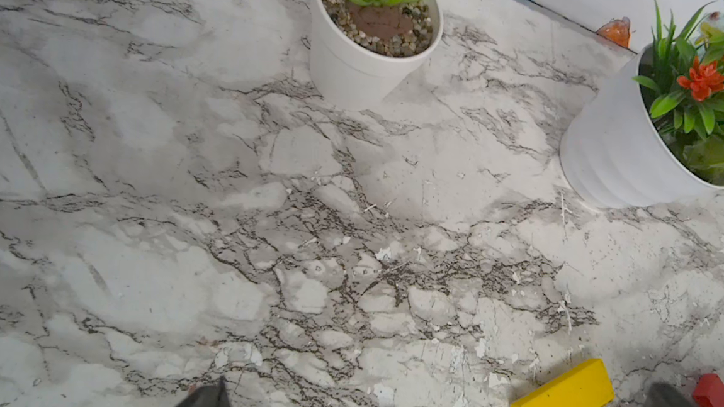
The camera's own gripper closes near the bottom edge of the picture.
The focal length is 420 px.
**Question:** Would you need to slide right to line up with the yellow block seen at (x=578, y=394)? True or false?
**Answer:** True.

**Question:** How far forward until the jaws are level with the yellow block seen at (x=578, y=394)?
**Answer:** 156 mm.

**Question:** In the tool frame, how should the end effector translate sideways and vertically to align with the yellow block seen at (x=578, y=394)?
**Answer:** Right 119 mm, then down 213 mm.

